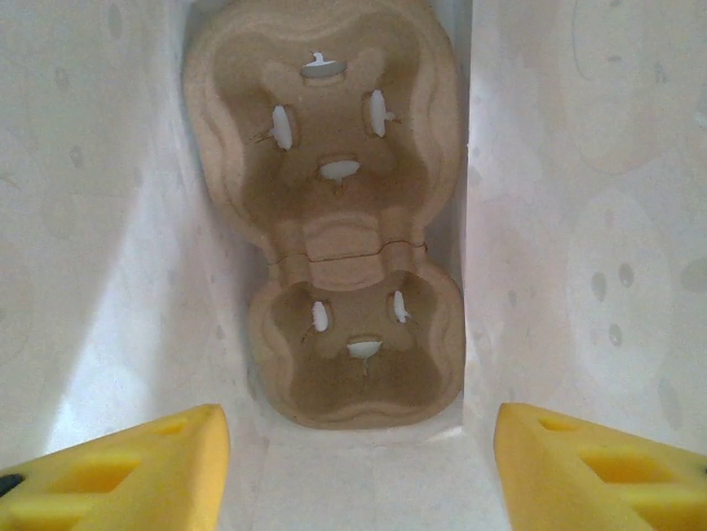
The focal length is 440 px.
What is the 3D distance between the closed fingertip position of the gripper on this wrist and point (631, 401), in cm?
6.5

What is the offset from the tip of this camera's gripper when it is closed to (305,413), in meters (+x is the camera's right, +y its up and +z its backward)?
(-0.028, -0.047, -0.145)

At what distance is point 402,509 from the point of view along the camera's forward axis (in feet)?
0.663

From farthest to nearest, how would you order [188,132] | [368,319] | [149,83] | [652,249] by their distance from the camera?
[368,319], [188,132], [149,83], [652,249]

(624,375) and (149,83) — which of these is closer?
(624,375)

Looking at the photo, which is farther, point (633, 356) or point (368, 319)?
point (368, 319)

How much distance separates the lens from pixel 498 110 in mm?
148

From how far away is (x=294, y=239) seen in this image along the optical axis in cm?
19.9

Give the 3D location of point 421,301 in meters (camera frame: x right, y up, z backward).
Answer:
(0.035, -0.019, -0.229)

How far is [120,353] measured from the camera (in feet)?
0.409

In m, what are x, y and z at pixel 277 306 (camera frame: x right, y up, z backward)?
(-0.038, -0.021, -0.217)

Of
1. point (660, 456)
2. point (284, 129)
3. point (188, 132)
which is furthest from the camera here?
point (284, 129)

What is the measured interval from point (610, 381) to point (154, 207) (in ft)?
0.483

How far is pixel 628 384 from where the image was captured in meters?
0.103

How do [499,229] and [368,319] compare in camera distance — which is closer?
[499,229]

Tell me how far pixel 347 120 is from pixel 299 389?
14.5cm

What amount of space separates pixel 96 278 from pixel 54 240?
18 mm

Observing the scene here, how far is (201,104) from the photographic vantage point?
0.171m

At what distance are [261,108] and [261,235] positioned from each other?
0.058 metres

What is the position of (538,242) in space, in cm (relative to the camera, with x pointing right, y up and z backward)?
(5.8, 0.7, -13.6)

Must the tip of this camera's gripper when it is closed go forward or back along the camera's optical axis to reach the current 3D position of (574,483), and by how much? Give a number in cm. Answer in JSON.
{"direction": "back", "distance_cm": 3.2}

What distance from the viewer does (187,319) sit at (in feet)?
0.554

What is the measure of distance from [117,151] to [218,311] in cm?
9.2

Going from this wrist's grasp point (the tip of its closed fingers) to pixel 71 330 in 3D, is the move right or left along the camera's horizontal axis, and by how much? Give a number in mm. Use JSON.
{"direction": "left", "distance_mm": 70}

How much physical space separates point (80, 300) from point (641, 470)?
123 millimetres

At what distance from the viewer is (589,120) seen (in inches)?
4.01

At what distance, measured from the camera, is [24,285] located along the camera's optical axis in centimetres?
8.9
